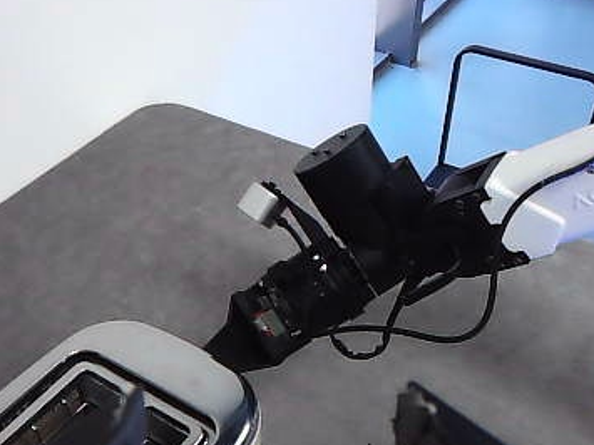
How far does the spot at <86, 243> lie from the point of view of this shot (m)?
The spot at <86, 243> sits about 0.860 meters away.

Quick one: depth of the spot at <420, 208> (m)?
Maybe 0.577 meters.

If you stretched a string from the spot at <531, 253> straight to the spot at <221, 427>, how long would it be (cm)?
That's roughly 24.5 centimeters.

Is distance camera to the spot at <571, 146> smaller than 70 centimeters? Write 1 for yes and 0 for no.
1

